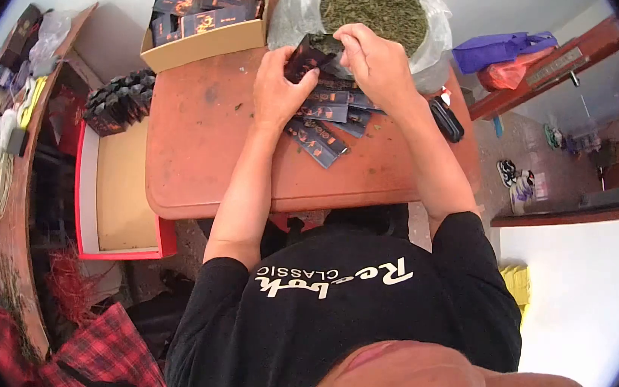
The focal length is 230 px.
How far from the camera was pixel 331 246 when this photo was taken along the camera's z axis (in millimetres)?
320

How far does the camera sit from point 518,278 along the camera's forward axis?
3.155 feet

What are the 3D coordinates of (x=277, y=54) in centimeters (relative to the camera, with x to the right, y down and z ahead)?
(-4.9, -21.5, 31.0)

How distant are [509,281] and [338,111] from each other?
1.538 meters

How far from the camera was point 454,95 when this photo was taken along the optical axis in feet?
1.558

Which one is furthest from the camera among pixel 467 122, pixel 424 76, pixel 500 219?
pixel 500 219

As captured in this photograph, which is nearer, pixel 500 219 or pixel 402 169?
pixel 402 169

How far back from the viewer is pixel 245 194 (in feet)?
1.134

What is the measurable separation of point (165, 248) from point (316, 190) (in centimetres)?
37.9

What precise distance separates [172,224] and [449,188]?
23.33 inches

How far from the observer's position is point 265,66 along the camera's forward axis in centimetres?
31.9

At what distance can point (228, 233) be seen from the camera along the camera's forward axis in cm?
33.7

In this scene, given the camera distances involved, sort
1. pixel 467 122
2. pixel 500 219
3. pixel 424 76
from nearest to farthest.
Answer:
1. pixel 424 76
2. pixel 467 122
3. pixel 500 219

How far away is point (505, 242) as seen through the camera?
4.045 ft

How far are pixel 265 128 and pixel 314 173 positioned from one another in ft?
0.401

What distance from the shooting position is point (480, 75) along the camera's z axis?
59.5 centimetres

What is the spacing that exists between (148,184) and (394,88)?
0.465 metres

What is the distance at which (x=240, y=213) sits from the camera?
34.3cm

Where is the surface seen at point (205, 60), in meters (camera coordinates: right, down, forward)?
(-0.228, -0.292, 0.412)

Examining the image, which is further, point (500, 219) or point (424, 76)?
point (500, 219)

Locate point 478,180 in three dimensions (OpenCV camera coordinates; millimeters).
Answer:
(424, -34, 468)

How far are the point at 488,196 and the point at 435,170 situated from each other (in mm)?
1671
